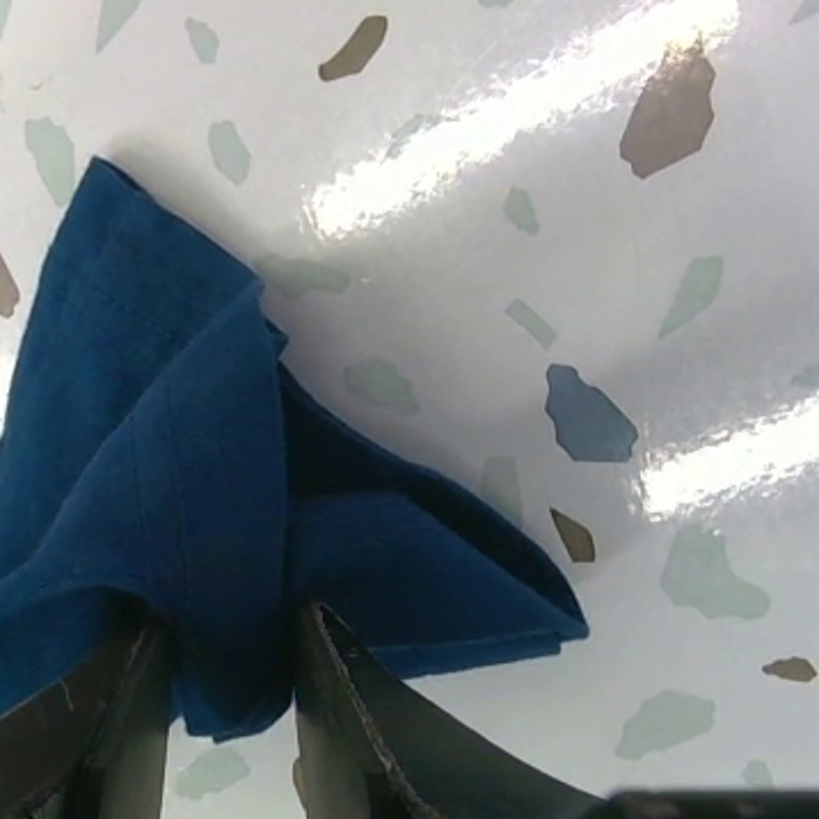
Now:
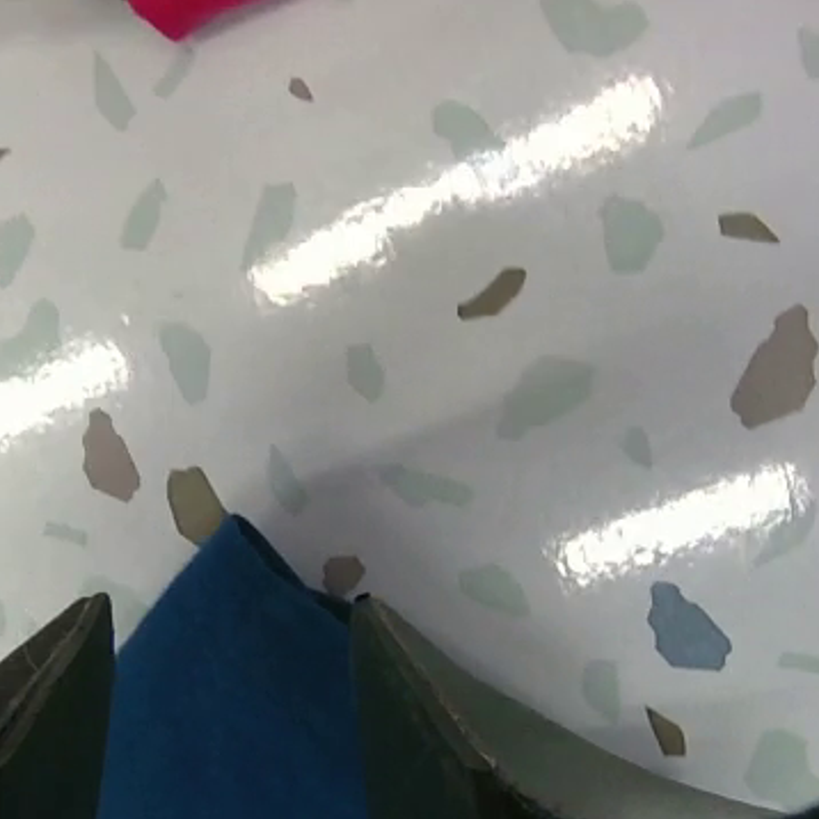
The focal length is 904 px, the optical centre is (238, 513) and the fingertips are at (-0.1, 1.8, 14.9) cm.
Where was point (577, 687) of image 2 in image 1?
[477, 487]
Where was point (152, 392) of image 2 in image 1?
[22, 196]
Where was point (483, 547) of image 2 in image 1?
[366, 338]
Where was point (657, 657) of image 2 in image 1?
[559, 451]
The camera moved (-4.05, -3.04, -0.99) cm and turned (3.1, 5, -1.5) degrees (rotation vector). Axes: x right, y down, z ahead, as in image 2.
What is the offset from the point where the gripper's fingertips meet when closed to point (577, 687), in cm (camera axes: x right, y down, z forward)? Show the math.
Same point in image 1: (477, 487)
Lens distortion: small
With the camera's turn undone = (477, 487) rotated by (-3.1, -5, 1.5) degrees = (394, 541)
Parallax in x = 394 - 577 = -183 px
Pixels from centre = 394 - 238 = 156 px
Depth = (focal length * move right - pixels from centre * move ahead) / parallax = (904 * (-4.05) - 156 * (-0.99)) / (-183) = (-3661.2 - (-154.44)) / (-183) = -3506.76 / (-183) = 19.2 cm
Right of the camera = (x - centre x) * depth / focal length = (577 - 238) * 19.2 / 904 = 7.2 cm
Down from the camera = (y - centre y) * depth / focal length = (687 - 513) * 19.2 / 904 = 3.7 cm
From the fingertips = (right, down, depth) - fingertips = (7.2, 3.7, 19.2) - (-0.1, 1.8, 14.9) = (7.3, 1.9, 4.3) cm
Between the fingers? no
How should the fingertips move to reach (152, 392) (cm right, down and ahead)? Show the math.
Same point in image 1: (22, 196)
Lens distortion: small
With the camera's turn undone = (22, 196) rotated by (-3.1, -5, 1.5) degrees = (-51, 236)
Parallax in x = -51 - 152 = -203 px
Pixels from centre = -51 - 238 = -289 px
Depth = (focal length * move right - pixels from centre * move ahead) / parallax = (904 * (-4.05) - (-289) * (-0.99)) / (-203) = (-3661.2 - 286.11) / (-203) = -3947.31 / (-203) = 19.4 cm
Right of the camera = (x - centre x) * depth / focal length = (152 - 238) * 19.4 / 904 = -1.8 cm
Down from the camera = (y - centre y) * depth / focal length = (392 - 513) * 19.4 / 904 = -2.6 cm
From the fingertips = (right, down, depth) - fingertips = (-1.8, -2.6, 19.4) - (-0.1, 1.8, 14.9) = (-1.7, -4.4, 4.5) cm
Between the fingers? no
